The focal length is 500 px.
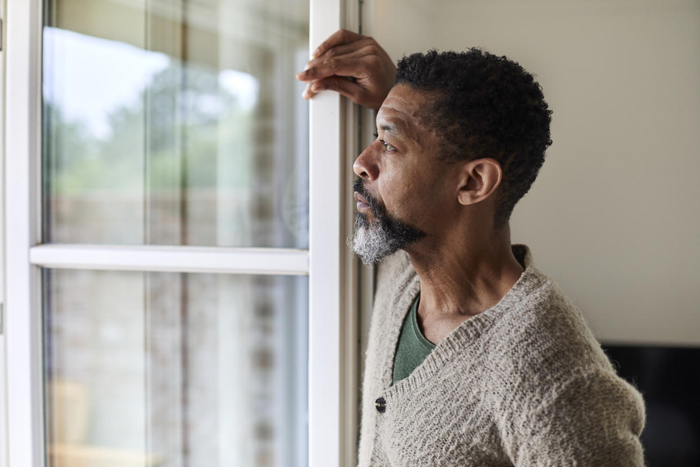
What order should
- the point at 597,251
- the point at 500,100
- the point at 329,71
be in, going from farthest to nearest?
the point at 597,251 → the point at 329,71 → the point at 500,100

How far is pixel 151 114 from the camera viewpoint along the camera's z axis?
1.21 m

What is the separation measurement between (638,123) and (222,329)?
108 centimetres

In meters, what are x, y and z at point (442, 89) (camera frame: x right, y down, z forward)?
(0.15, -0.23, 0.81)

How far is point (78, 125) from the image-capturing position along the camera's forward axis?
1.27m

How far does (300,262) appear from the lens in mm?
1078

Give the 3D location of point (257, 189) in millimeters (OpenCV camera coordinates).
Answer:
(-214, -101, 1157)

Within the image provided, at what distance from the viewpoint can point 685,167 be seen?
3.75ft

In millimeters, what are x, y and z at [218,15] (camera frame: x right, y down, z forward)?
(-301, -501, 1150)

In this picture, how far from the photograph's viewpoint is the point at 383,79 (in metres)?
0.99

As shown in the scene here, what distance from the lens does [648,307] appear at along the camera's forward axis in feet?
3.91

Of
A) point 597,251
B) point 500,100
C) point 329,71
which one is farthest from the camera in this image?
point 597,251

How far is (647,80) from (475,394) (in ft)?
2.81

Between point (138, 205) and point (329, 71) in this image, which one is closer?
point (329, 71)

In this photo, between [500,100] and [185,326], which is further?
[185,326]

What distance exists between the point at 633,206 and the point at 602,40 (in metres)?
0.39

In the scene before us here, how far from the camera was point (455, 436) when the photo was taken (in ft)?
2.50

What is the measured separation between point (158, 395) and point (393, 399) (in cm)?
67

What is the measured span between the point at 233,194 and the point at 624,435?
890mm

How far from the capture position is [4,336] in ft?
4.12

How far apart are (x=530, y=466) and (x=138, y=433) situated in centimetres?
98

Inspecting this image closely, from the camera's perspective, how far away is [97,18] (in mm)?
1236
